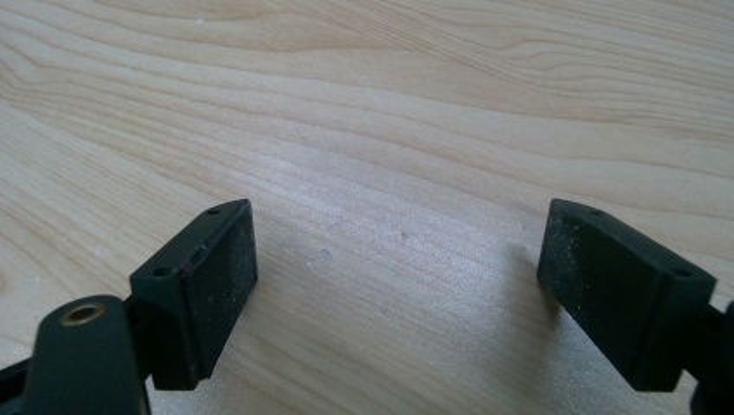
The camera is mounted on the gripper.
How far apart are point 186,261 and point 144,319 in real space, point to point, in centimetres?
~1.1 cm
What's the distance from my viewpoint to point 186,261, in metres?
~0.063 m
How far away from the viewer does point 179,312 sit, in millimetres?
~61 mm
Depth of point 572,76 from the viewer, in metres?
~0.140 m
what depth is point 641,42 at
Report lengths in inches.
~5.8 in
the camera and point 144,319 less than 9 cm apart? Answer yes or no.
yes
